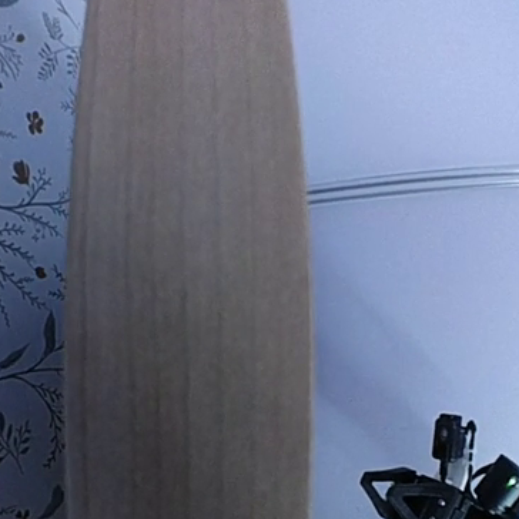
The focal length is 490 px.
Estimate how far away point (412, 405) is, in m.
0.761
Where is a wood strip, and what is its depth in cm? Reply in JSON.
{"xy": [190, 308], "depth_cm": 5.3}
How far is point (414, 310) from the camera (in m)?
0.774
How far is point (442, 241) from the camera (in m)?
0.757
